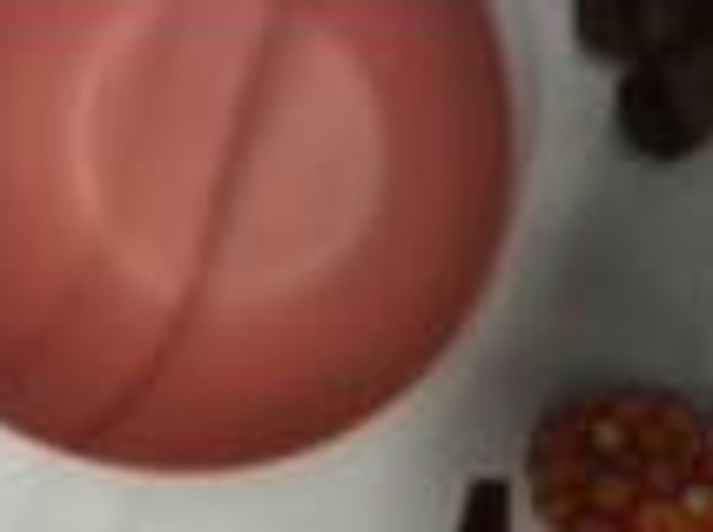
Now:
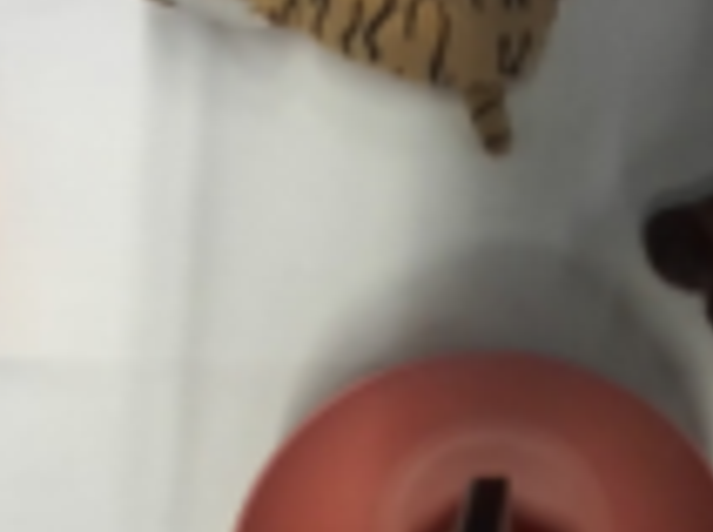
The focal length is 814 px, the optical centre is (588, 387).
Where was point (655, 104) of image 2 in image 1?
out of view
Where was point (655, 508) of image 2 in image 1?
[436, 134]
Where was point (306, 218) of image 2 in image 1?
out of view
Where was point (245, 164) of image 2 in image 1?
out of view
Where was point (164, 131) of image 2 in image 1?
out of view
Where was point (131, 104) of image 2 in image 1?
out of view
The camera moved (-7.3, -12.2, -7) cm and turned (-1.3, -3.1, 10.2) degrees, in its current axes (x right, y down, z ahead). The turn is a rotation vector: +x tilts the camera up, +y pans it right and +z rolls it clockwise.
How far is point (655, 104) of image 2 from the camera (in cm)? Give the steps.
Match in image 1: out of view, so can't triangulate
Depth by eye ≈ 30.5 cm
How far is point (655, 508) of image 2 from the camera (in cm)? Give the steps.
Match in image 1: (436, 134)
Lens distortion: small
With the camera's turn undone = (436, 134) rotated by (1.3, 3.1, -10.2) degrees = (436, 143)
Shift in y = 143 - 508 = -365 px
Pixels from centre = 143 - 387 = -244 px
Depth = (focal length · move down - pixels from centre · move ahead) / shift = (814 · (-12.2) - (-244) · (-7)) / (-365) = (-9930.8 - 1708) / (-365) = -11638.8 / (-365) = 31.9 cm
